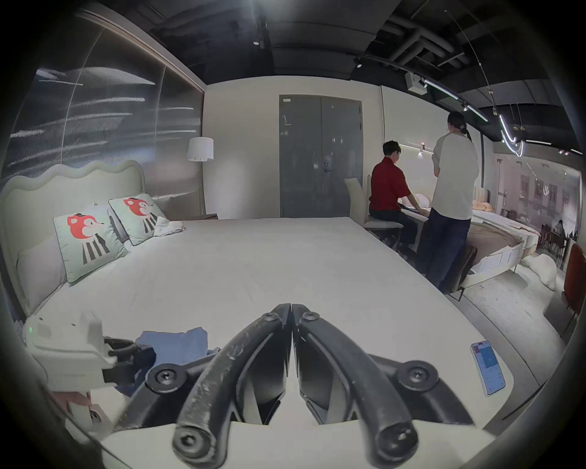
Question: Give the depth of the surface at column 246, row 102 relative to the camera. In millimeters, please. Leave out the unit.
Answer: 2292

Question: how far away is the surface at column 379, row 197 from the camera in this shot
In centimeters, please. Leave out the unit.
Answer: 157.4

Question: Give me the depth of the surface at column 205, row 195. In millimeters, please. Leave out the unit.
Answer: 2722

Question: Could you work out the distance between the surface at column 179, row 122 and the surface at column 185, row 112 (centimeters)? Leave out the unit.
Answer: 25.4

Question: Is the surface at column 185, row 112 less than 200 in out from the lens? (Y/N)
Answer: Y

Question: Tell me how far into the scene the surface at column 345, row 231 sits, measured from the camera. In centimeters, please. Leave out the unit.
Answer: 101.6

